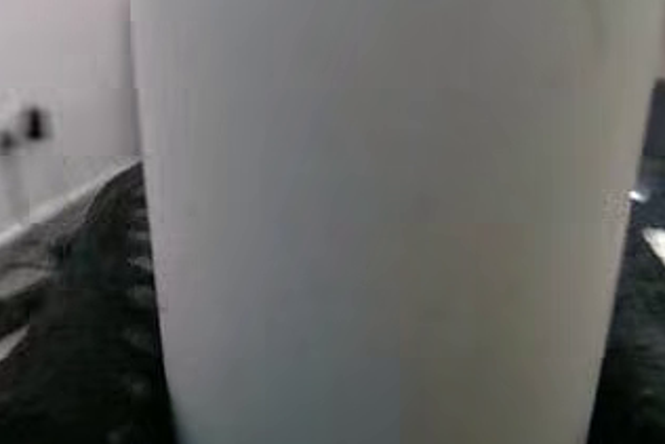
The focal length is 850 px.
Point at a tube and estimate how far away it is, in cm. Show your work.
Position in the image: (402, 148)
Opposite edges: (144, 156), (638, 156)
Size in pixels = 638 - 144 = 494 px
True size ≈ 3.5 cm
Depth = focal length · true size / size in pixels = 850 · 3.5 / 494 = 6.0 cm
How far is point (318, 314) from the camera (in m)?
0.054
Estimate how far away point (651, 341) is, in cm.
6.4
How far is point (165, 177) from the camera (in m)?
0.057
